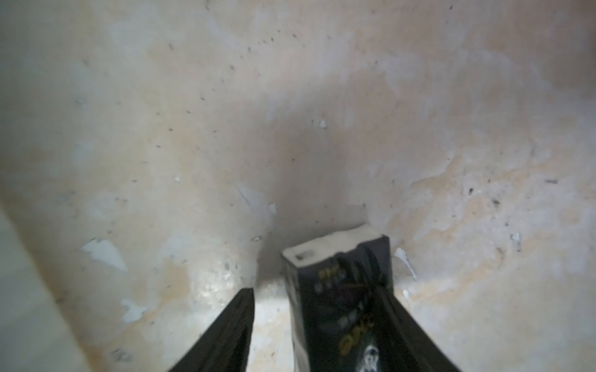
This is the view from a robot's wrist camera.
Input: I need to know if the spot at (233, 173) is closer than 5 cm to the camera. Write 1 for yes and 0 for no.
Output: 0
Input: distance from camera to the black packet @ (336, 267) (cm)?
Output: 8.1
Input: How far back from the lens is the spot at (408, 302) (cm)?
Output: 11.4
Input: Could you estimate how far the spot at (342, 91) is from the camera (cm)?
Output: 9.5
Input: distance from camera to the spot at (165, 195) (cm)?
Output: 9.4
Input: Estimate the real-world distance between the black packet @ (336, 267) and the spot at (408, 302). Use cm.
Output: 6.3
